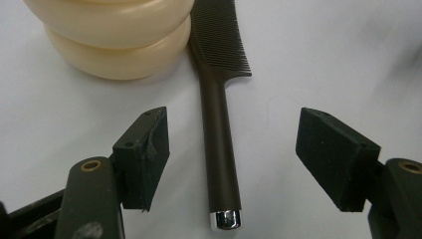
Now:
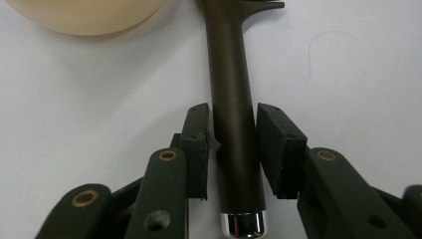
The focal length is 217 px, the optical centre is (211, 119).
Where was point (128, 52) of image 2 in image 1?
[140, 94]
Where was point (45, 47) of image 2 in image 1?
[72, 83]
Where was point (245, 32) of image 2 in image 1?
[226, 88]
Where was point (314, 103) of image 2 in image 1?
[270, 141]
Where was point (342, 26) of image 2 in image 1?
[288, 92]
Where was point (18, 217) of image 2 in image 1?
hidden
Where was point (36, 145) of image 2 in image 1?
[56, 160]
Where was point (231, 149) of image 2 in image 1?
[216, 168]
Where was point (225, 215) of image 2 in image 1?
[213, 214]
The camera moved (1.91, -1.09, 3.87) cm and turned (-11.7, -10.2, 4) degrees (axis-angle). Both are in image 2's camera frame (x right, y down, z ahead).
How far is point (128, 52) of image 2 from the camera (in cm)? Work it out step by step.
In image 1: (140, 94)
Lens distortion: small
Corrected for the turn = (140, 94) rotated by (11.7, 10.2, -4) degrees = (176, 53)
Parallax in x = 176 - 128 = 48 px
Pixels from centre = 176 - 211 = -35 px
Depth = (focal length · move right - pixels from centre · move ahead) / parallax = (217 · 1.91 - (-35) · 3.87) / 48 = (414.47 - (-135.45)) / 48 = 549.92 / 48 = 11.5 cm
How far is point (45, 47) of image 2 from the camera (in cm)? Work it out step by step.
In image 1: (72, 83)
Lens distortion: small
Corrected for the turn = (72, 83) rotated by (11.7, 10.2, -4) degrees = (113, 49)
Parallax in x = 113 - 45 = 68 px
Pixels from centre = 113 - 211 = -98 px
Depth = (focal length · move right - pixels from centre · move ahead) / parallax = (217 · 1.91 - (-98) · 3.87) / 68 = (414.47 - (-379.26)) / 68 = 793.73 / 68 = 11.7 cm
